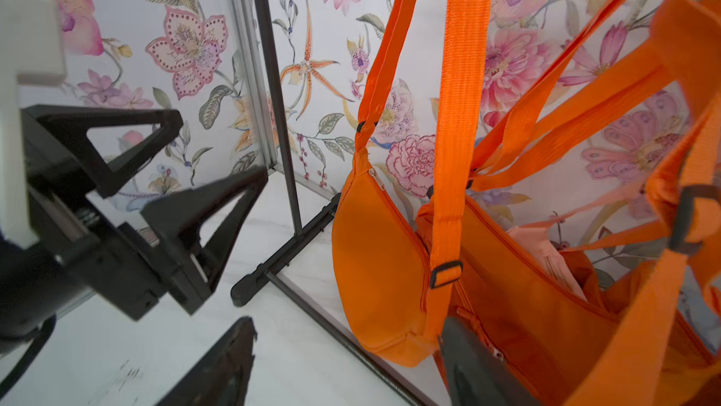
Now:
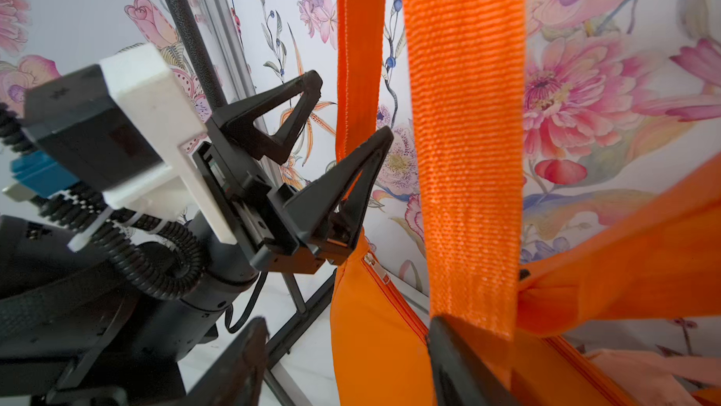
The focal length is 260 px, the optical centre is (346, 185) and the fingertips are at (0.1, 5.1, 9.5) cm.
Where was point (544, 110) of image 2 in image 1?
[492, 75]
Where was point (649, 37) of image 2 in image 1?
[551, 32]
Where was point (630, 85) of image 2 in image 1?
[540, 61]
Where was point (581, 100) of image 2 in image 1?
[514, 69]
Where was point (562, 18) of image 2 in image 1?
[508, 14]
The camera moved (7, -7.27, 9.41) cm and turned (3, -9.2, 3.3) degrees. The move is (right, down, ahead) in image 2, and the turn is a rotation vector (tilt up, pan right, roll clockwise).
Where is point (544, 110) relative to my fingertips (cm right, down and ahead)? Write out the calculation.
In image 1: (492, 75)
Lens distortion: small, but non-square pixels can throw off triangulation
Estimated depth: about 23.9 cm
Right of the camera: about 18.2 cm
Down from the camera: about -6.4 cm
From the fingertips = (right, down, depth) - fingertips = (18.2, -6.4, 23.9) - (0.1, 5.1, 9.5) = (18.1, -11.5, 14.4) cm
Between the fingers? no
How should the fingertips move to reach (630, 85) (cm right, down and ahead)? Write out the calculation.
In image 1: (540, 61)
Lens distortion: small, but non-square pixels can throw off triangulation
Estimated depth: about 19.6 cm
Right of the camera: about 21.5 cm
Down from the camera: about -7.0 cm
From the fingertips = (right, down, depth) - fingertips = (21.5, -7.0, 19.6) - (0.1, 5.1, 9.5) = (21.4, -12.1, 10.1) cm
Between the fingers? no
